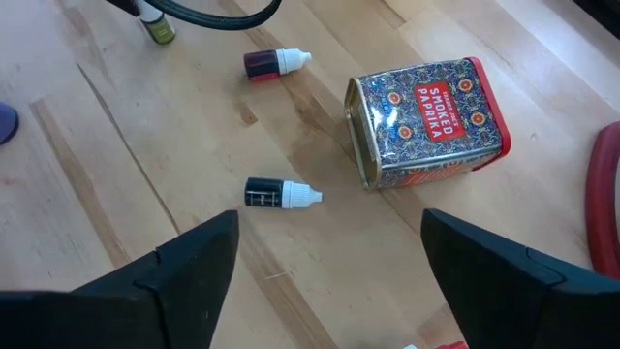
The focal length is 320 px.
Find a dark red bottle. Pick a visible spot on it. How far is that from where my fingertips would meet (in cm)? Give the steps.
Where the fingertips would meet: at (338, 228), depth ≈ 10.9 cm
Dark red bottle: at (274, 64), depth ≈ 22.5 cm
Ahead = object depth − fingertip depth = 22.5 − 10.9 = 11.6 cm
Right of the fingertips ≈ -3.4 cm
Down from the fingertips ≈ -9.8 cm
Straight-line distance = √(ahead² + right² + down²) = √(11.6² + (-3.4)² + (-9.8)²) = 15.6 cm
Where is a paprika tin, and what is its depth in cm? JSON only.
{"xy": [425, 122], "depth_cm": 18.2}
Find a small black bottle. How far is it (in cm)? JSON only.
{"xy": [279, 194], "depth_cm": 19.7}
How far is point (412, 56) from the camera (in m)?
0.24
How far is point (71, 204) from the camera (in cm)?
21.2
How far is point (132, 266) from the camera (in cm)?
6.6
